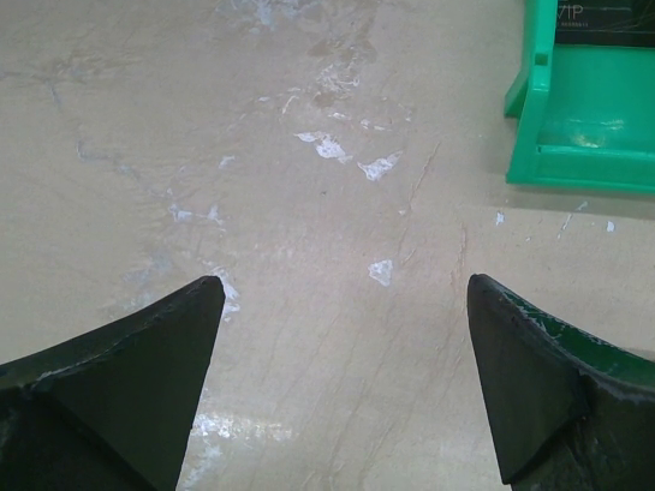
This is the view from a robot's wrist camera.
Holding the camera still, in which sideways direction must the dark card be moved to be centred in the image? left
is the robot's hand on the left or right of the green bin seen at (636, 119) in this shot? left
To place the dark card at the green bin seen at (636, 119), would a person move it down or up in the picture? down
